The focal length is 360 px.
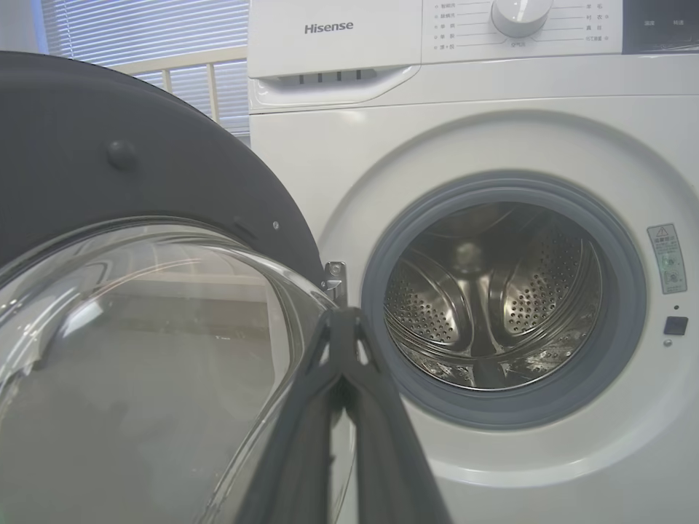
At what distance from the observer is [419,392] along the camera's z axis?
0.470 m

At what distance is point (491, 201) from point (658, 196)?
0.164 m

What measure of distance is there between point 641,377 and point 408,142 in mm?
383

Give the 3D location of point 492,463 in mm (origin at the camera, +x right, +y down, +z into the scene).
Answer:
(189, 268, 484)

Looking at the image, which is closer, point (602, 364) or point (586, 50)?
point (586, 50)

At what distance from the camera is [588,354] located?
0.437 m

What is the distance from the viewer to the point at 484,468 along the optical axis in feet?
1.599

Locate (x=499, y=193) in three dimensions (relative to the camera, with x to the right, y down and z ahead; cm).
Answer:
(15.9, -7.3, 38.7)

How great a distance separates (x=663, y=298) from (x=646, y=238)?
0.240 feet

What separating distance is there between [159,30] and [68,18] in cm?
38.7

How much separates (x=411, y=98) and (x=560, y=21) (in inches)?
5.95

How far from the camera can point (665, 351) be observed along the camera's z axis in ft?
1.319

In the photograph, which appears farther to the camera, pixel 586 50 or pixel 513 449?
pixel 513 449

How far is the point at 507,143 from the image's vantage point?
0.370 m

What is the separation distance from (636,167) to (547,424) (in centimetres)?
32.2

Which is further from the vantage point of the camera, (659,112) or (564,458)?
(564,458)

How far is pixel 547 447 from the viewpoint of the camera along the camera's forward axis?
463mm

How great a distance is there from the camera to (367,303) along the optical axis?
1.461 ft

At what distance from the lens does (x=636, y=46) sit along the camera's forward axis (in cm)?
31.8

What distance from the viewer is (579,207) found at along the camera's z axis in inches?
14.74

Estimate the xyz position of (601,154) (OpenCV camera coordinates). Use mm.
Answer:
(253, -108, 358)
